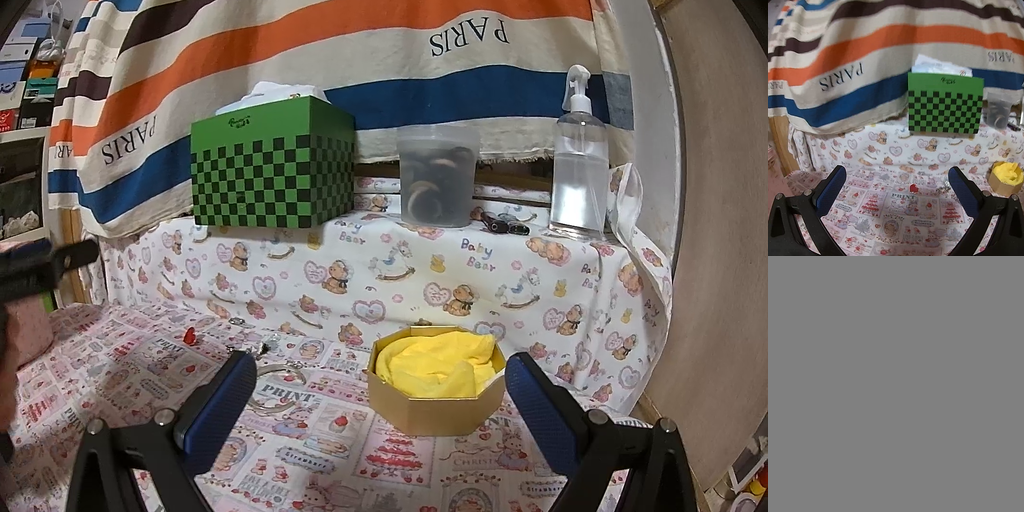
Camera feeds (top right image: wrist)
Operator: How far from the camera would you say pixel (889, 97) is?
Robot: 31.0 centimeters.
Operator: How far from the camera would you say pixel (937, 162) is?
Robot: 30.6 centimeters.
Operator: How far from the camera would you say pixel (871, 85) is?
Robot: 27.6 centimeters.
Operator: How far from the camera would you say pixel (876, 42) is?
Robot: 23.9 centimeters.
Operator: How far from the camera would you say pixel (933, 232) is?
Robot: 14.8 centimeters.
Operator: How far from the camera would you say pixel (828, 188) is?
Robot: 6.9 centimeters.
